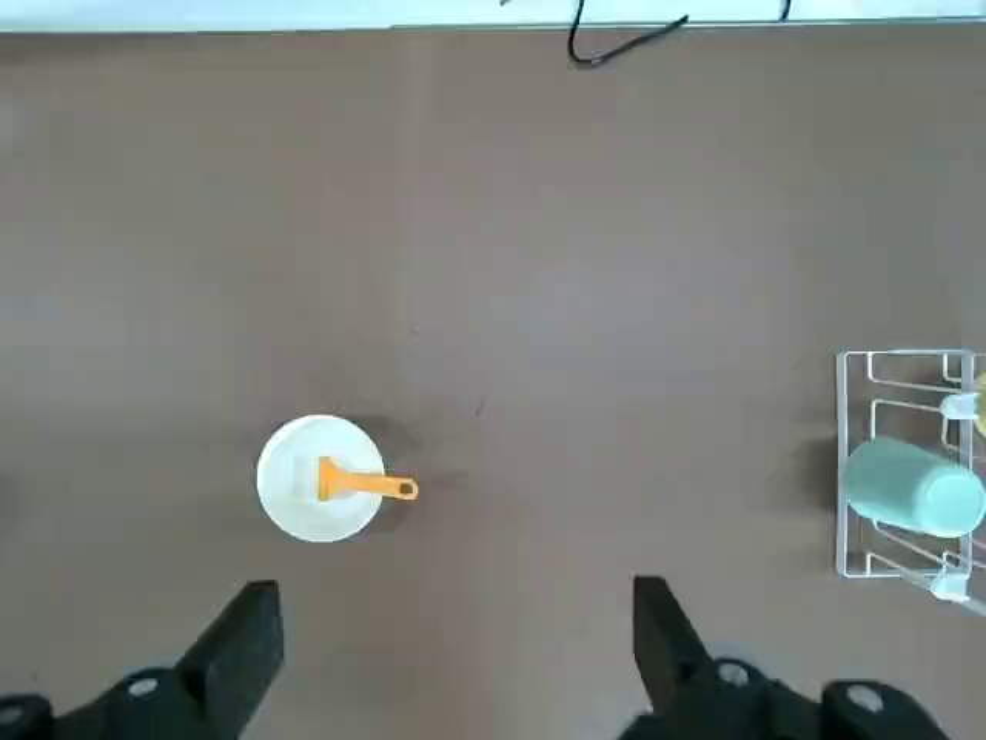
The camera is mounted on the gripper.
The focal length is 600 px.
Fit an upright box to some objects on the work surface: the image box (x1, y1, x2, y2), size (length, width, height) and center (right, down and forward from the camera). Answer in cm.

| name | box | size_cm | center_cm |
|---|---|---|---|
| white plate | [256, 415, 385, 543] | [11.6, 11.3, 4.2] | [-16.6, 10.3, 57.9] |

